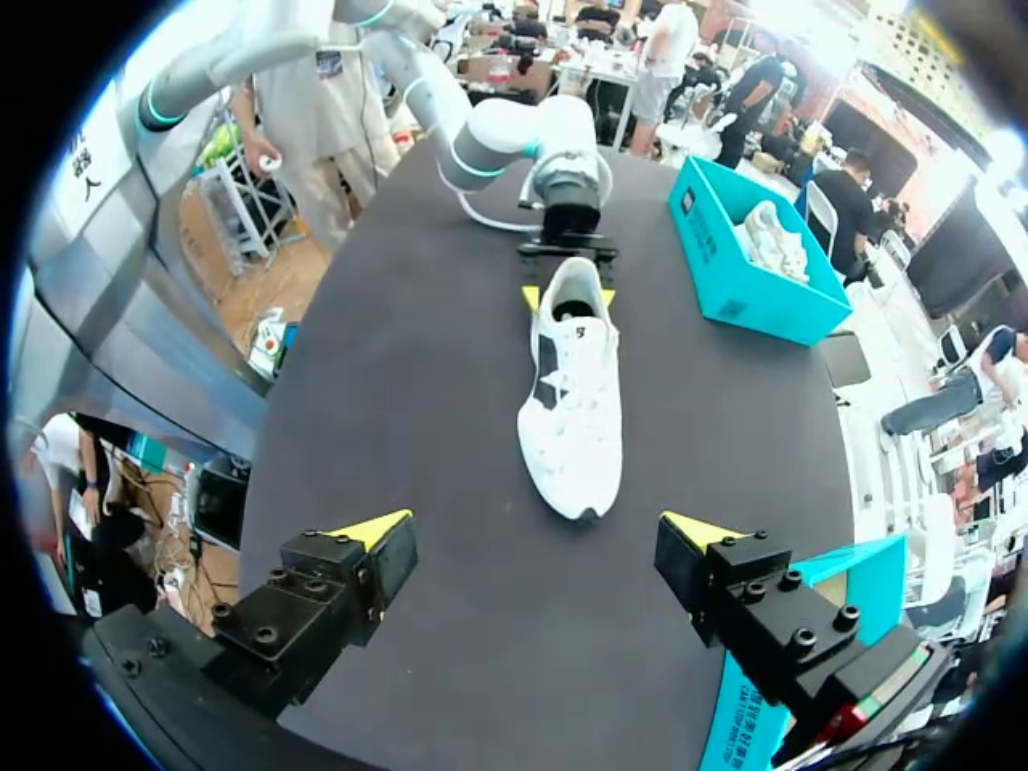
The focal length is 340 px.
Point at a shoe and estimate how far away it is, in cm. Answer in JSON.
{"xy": [569, 418], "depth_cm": 33.2}
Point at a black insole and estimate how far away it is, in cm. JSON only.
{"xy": [569, 309], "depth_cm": 42.1}
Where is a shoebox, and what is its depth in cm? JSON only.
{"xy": [741, 293], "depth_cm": 44.2}
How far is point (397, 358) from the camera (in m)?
0.417
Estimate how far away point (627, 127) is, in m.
1.941
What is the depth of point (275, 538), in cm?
29.8
